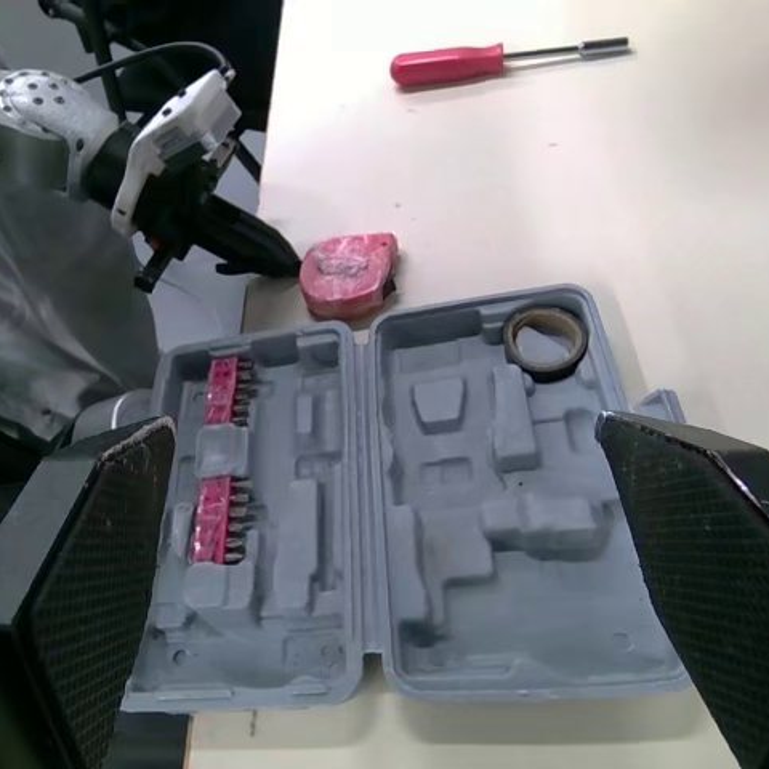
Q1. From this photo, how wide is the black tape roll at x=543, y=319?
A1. Maybe 4.2 cm.

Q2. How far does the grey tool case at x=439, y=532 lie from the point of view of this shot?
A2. Depth: 29.1 cm.

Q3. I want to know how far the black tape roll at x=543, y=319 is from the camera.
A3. Looks like 33.6 cm.

